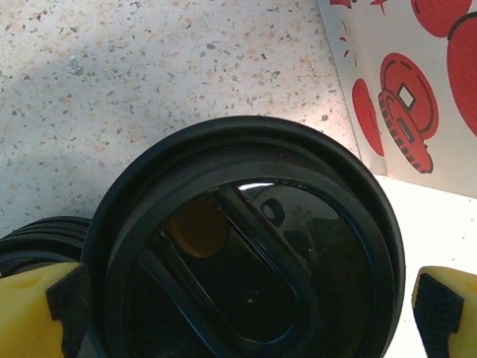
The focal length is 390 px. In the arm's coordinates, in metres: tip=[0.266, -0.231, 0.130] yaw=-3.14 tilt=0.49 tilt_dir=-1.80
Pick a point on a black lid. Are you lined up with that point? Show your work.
Black lid: at (244, 267)
Where the gripper would land: (243, 264)
Offset right in the image: about 0.000 m
Offset up in the image: about -0.001 m
Image right, in the arm's axes = (cos(yaw), sin(yaw)) = (cos(-3.14), sin(-3.14)) = (-1.000, -0.002)
Image up, in the arm's axes = (-sin(yaw), cos(yaw)) = (0.002, -1.000)
Move = offset right * image right + offset up * image up = 0.000 * (-1.000, -0.002) + (-0.001) * (0.002, -1.000) = (0.000, 0.001) m
New position = tip + move = (0.266, -0.231) + (0.000, 0.001) = (0.266, -0.230) m
Distance to move = sqrt(0.000^2 + 0.001^2) = 0.001 m
Lined up (within 0.02 m)? 0.001 < 0.02, so yes
